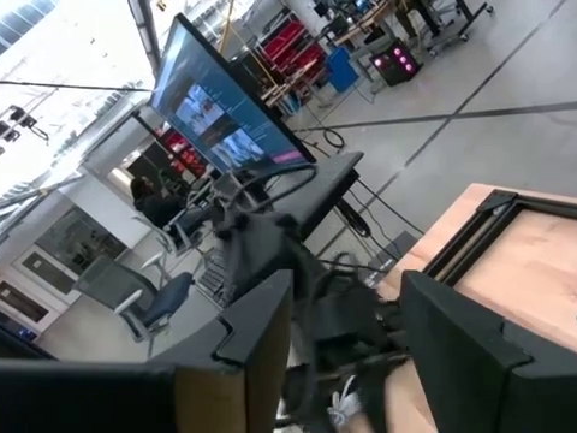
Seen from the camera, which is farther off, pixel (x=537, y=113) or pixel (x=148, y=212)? Pixel (x=148, y=212)
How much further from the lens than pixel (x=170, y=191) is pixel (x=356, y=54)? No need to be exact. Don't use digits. One hundred three centimetres
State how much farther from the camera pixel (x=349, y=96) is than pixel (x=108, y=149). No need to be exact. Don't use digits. One hundred thirty-three centimetres
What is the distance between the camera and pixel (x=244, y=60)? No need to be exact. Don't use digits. Four hundred ninety-five centimetres
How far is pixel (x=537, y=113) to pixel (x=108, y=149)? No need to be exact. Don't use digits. Four hundred ten centimetres
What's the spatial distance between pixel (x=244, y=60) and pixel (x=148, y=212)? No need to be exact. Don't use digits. Two hundred twenty-nine centimetres
